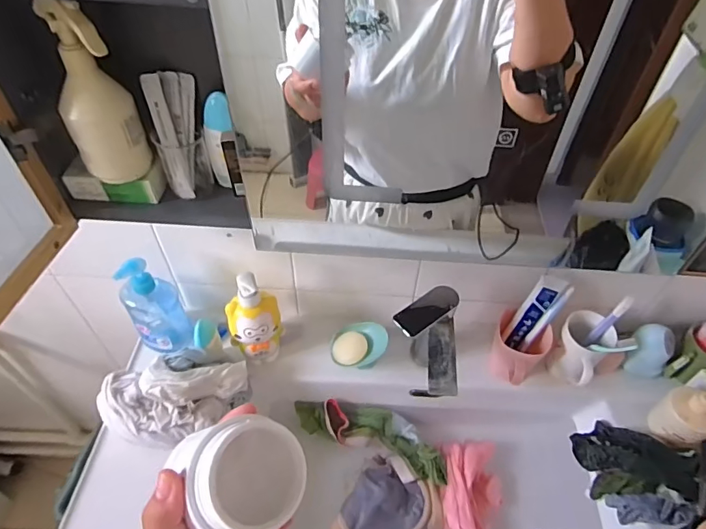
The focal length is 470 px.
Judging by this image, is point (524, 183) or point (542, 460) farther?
point (524, 183)

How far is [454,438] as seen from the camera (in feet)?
2.639

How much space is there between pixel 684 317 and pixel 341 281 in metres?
0.597

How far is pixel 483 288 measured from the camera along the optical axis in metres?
0.771

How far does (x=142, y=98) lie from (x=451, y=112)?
51.5 centimetres

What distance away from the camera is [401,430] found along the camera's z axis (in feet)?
2.589

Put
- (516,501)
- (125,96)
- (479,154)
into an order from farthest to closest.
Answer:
1. (479,154)
2. (516,501)
3. (125,96)

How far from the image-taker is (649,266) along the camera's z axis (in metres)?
0.848

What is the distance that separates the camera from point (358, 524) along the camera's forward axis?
68.4cm

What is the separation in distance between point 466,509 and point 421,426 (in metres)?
0.154

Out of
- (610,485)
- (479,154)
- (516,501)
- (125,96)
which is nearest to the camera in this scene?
(125,96)

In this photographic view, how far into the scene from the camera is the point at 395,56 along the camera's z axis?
0.805m

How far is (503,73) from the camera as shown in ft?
2.481

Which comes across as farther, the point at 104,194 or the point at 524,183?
the point at 524,183

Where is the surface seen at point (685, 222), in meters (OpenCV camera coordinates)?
(0.633, -0.079, 0.868)

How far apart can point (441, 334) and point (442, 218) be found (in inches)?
15.66

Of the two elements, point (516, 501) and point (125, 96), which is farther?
point (516, 501)

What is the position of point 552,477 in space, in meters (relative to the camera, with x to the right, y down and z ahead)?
(0.328, 0.349, 0.742)

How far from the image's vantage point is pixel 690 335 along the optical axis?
755 millimetres

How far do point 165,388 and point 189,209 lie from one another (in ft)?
0.859

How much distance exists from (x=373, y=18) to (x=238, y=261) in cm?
45.9

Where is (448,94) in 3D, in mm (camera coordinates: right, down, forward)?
(163, -289, 806)

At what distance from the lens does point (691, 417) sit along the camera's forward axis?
2.143 feet
